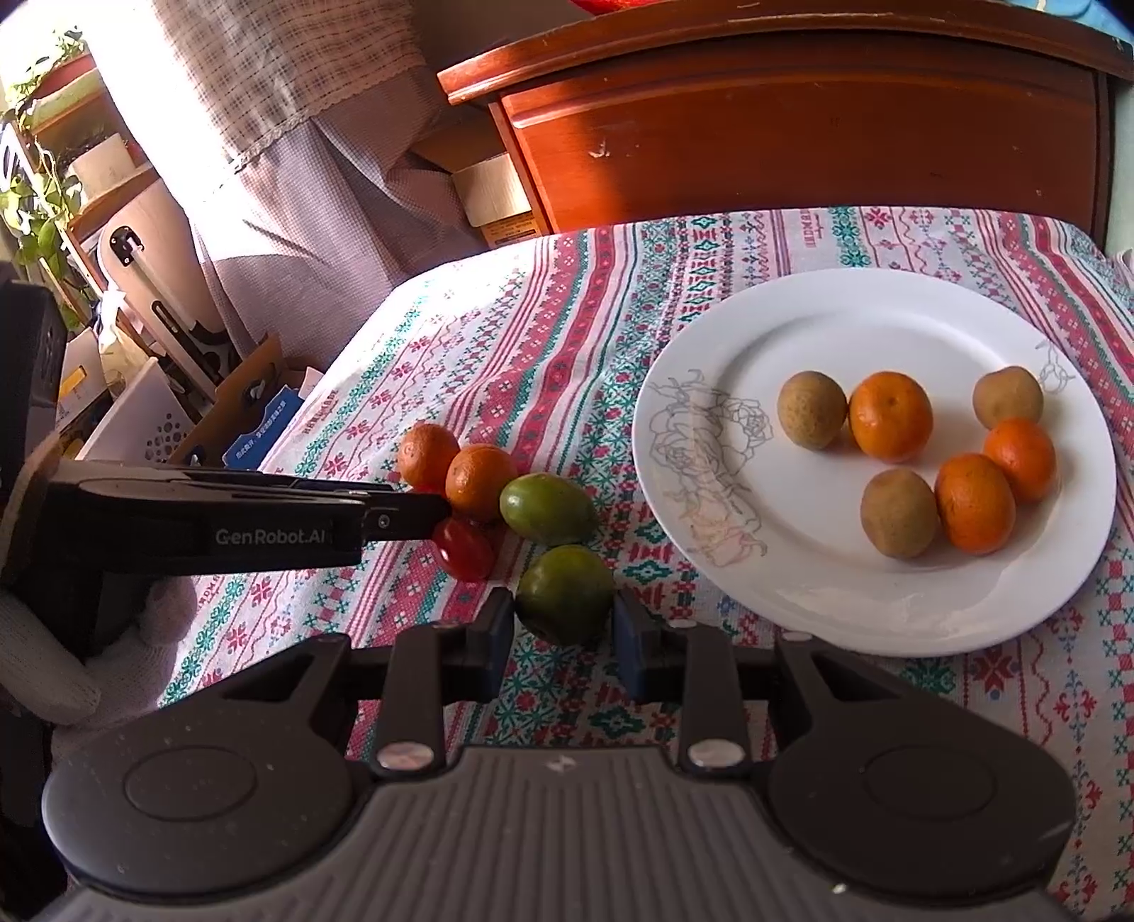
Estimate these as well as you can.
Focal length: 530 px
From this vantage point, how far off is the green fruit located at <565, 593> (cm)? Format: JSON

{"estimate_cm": 13.9}

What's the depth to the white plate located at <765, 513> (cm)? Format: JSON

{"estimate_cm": 17.1}

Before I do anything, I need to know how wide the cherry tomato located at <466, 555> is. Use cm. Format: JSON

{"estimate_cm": 2.7}

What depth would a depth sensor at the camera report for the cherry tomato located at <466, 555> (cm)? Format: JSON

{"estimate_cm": 19.9}

